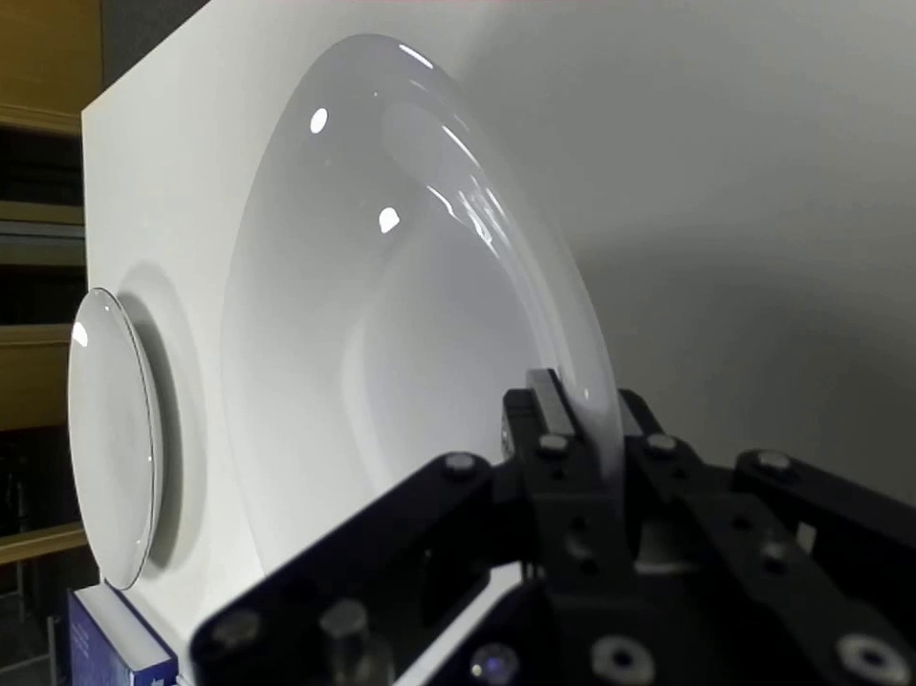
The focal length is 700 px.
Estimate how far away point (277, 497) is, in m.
0.279
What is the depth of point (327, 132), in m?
0.238
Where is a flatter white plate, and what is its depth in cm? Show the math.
Position in the image: (112, 391)
Opposite edges: (100, 289), (130, 585)
Size in pixels = √((130 − 100)² + (585 − 289)²) = 298 px
True size ≈ 22.9 cm
Depth = focal length × true size ÷ size in pixels = 700 × 22.9 ÷ 298 = 53.8 cm
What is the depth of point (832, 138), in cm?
16.8
